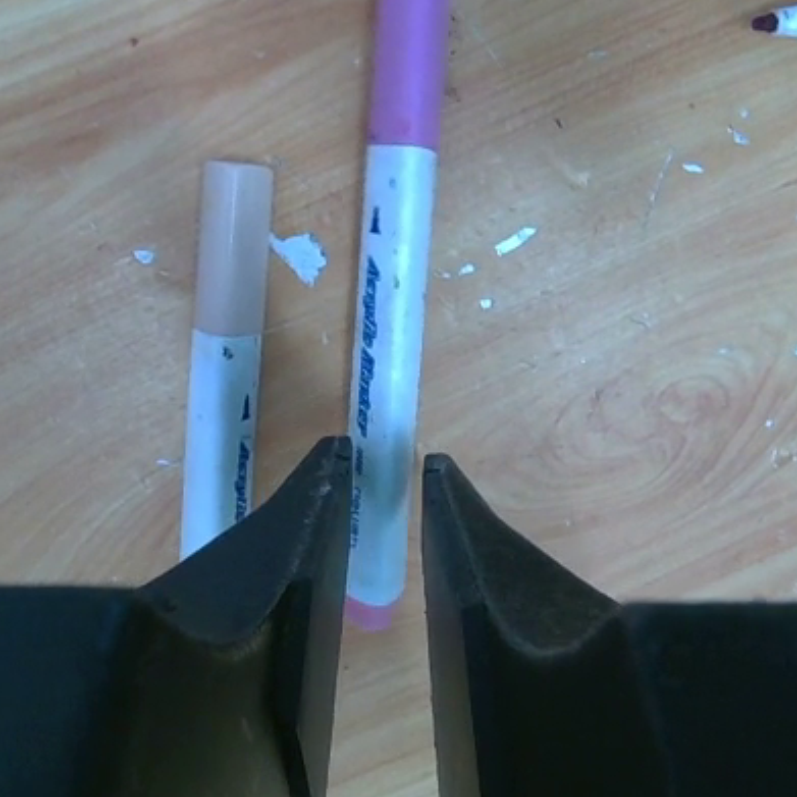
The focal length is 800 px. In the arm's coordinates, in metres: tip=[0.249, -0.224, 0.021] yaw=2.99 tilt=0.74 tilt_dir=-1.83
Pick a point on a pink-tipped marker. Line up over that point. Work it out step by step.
Pink-tipped marker: at (408, 70)
Where the gripper would land: (382, 459)
Error right in the picture ≈ 0.003 m
Error up in the picture ≈ 0.071 m
Picture right, in the arm's axes = (cos(yaw), sin(yaw)) = (cos(2.99), sin(2.99)) = (-0.989, 0.151)
Picture up, in the arm's axes = (-sin(yaw), cos(yaw)) = (-0.151, -0.989)
Move = error right × picture right + error up × picture up = 0.003 × (-0.989, 0.151) + 0.071 × (-0.151, -0.989) = (-0.014, -0.070) m
Target = tip + move = (0.249, -0.224) + (-0.014, -0.070) = (0.235, -0.294) m
Distance to move = √((-0.014)² + (-0.070)²) = 0.071 m
Already lined up (within 0.02 m)? 0.071 ≥ 0.02, so no
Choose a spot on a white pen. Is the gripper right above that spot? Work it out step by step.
White pen: at (219, 418)
Where the gripper would land: (382, 459)
Error right in the picture ≈ -0.031 m
Error up in the picture ≈ 0.008 m
Picture right, in the arm's axes = (cos(yaw), sin(yaw)) = (cos(2.99), sin(2.99)) = (-0.989, 0.151)
Picture up, in the arm's axes = (-sin(yaw), cos(yaw)) = (-0.151, -0.989)
Move = error right × picture right + error up × picture up = -0.031 × (-0.989, 0.151) + 0.008 × (-0.151, -0.989) = (0.029, -0.013) m
Target = tip + move = (0.249, -0.224) + (0.029, -0.013) = (0.278, -0.237) m
Distance to move = √(0.029² + (-0.013)²) = 0.032 m
Lined up (within 0.02 m)? 0.032 ≥ 0.02, so no
